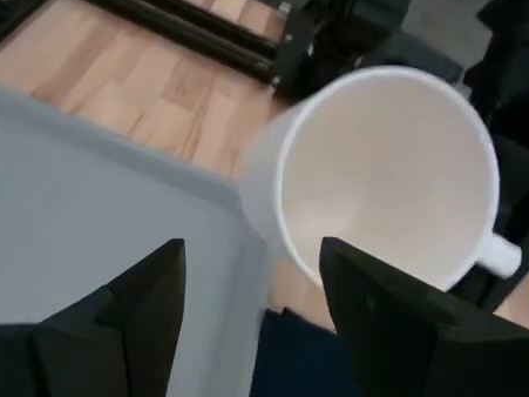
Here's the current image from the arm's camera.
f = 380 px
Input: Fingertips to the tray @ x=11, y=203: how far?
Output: 27.8 centimetres.
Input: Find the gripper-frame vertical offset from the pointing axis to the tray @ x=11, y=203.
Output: 6.3 centimetres down.
